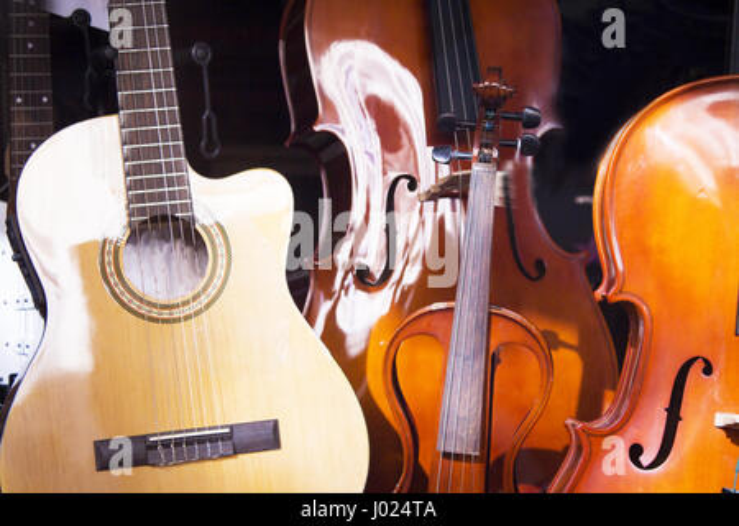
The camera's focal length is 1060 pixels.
[request] How far does the guitar bridge lie from the point of view of this shot? I need it in millimeters. Roughly is fine.
[reply] around 1030 mm
[request] What's the z-distance of the guitar soundhole at (166, 268) from the camera? I need it in millimeters. Roughly is fine.
[reply] around 1084 mm
[request] What's the z-distance of point (64, 441) from the camera? I need it in millimeters. Roughly is fine.
[reply] around 997 mm
